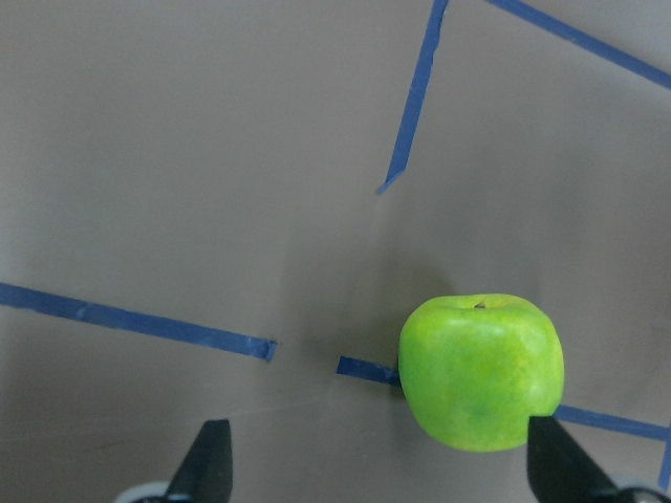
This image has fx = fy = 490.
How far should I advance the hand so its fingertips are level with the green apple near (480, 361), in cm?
approximately 6.3 centimetres
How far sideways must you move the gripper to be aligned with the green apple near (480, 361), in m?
0.052 metres to the right
